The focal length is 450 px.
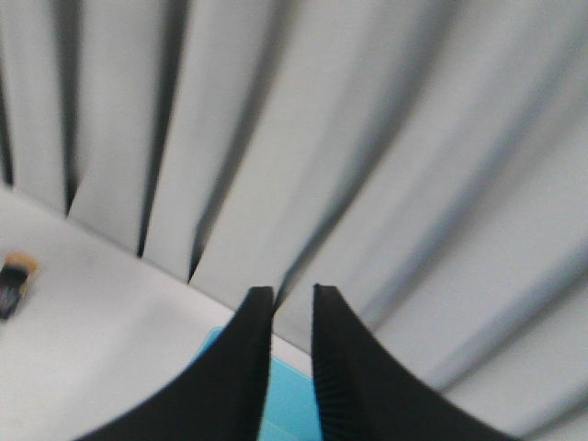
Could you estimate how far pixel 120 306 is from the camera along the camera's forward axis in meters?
0.578

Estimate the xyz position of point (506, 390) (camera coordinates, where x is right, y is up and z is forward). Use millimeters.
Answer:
(246, -211, 532)

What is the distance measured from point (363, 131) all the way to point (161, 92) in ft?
0.734

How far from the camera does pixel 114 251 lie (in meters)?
0.633

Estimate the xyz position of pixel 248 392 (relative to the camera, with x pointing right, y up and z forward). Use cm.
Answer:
(-0.8, -3.0, 7.5)

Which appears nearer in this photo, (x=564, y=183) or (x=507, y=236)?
(x=564, y=183)

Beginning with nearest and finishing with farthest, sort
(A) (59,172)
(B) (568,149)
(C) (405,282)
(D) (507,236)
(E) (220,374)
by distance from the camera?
(E) (220,374), (B) (568,149), (D) (507,236), (C) (405,282), (A) (59,172)

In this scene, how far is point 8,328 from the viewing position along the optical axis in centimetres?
50.5

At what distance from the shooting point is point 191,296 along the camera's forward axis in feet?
2.061

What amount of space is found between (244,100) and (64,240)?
13.37 inches

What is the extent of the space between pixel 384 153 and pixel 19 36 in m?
0.407

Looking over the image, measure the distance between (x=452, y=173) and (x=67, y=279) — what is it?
0.479m

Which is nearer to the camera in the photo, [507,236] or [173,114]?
[507,236]

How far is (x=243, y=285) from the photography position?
1.998 feet

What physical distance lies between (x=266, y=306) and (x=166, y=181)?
464 millimetres

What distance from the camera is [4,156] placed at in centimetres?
64.2

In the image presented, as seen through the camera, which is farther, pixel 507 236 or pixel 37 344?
pixel 37 344

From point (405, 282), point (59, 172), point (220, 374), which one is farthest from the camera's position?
point (59, 172)

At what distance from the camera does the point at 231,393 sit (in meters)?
0.069

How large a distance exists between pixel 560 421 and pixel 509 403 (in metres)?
0.065

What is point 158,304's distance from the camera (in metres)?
0.600

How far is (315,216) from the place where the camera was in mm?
507

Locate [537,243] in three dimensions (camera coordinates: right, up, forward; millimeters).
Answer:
(223, -31, 423)
